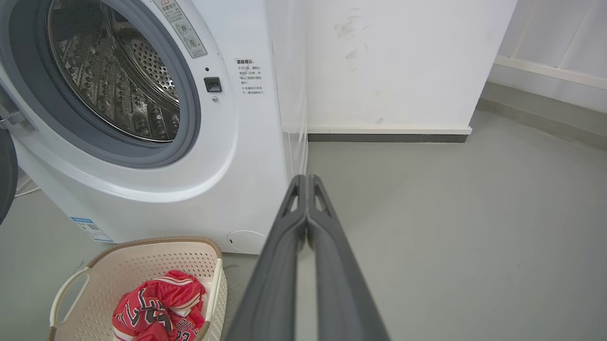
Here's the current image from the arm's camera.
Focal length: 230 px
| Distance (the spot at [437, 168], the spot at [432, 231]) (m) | 0.304 |
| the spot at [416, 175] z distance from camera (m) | 0.865 |
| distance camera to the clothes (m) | 0.459 |
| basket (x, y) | [151, 241] |
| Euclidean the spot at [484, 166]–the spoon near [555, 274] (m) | not in this picture |
